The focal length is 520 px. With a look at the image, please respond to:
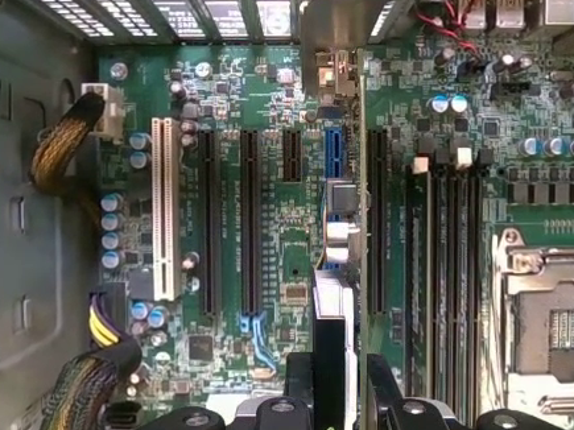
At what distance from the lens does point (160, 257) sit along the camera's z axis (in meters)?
0.244

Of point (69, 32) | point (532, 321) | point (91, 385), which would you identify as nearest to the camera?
point (91, 385)

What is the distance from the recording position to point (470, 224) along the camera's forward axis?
9.99 inches

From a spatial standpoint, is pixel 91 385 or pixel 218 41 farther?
pixel 218 41

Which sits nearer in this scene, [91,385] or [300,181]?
[91,385]

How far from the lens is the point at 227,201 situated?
25.5 centimetres

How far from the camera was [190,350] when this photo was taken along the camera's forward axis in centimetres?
26.0

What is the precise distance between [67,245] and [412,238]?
0.528 ft

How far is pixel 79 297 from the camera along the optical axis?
0.246m

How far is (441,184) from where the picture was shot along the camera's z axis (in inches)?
9.87

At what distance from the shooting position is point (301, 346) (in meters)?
0.259

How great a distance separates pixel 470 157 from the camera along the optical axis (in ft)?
0.775

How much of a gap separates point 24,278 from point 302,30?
5.83 inches

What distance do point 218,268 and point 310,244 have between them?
4.6 cm

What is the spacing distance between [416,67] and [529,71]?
0.184ft

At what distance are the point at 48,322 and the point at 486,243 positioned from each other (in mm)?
204

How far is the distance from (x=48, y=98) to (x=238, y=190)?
9.2cm

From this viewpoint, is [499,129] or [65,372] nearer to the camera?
[65,372]

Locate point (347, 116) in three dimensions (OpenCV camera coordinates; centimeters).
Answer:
(2.9, -4.7, 24.6)

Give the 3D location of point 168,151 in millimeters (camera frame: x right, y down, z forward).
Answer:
(-55, -30, 244)

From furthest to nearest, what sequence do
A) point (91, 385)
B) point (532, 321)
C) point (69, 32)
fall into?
point (532, 321) → point (69, 32) → point (91, 385)

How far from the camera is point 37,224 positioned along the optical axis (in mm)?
213

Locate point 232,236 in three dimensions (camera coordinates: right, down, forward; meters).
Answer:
(-0.026, 0.011, 0.256)
